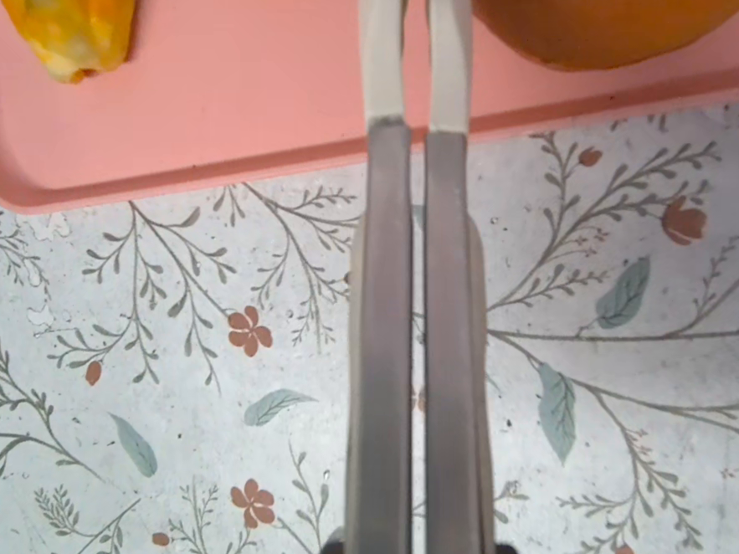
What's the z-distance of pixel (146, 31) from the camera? Roughly 217 mm
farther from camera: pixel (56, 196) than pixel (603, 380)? Yes
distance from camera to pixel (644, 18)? Roughly 115 mm
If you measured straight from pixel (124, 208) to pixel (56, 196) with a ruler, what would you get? Roughly 28 mm
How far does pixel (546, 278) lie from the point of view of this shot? Roughly 174 mm
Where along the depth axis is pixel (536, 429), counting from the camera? Roughly 180 mm
